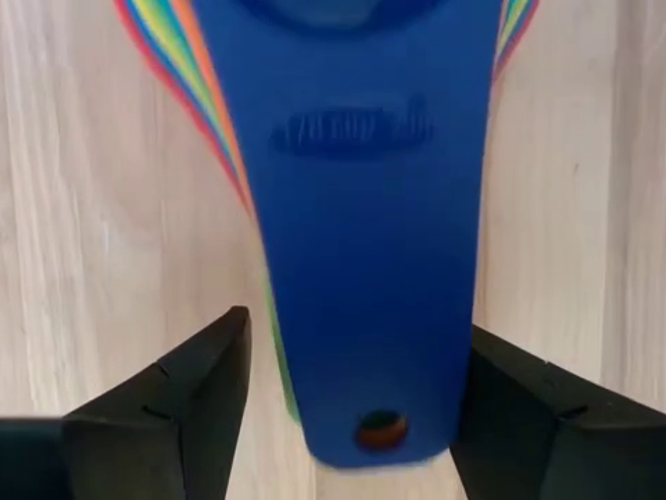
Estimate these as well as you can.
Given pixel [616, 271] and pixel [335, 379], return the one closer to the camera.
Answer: pixel [335, 379]
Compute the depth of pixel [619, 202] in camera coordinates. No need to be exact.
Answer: approximately 15 centimetres
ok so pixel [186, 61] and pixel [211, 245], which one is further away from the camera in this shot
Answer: pixel [211, 245]
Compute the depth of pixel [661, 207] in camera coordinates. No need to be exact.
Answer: approximately 15 centimetres
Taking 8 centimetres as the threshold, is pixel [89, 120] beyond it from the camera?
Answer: yep
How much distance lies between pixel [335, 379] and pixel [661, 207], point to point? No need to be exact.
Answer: approximately 13 centimetres
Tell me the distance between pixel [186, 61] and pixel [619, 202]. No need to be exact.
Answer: approximately 14 centimetres
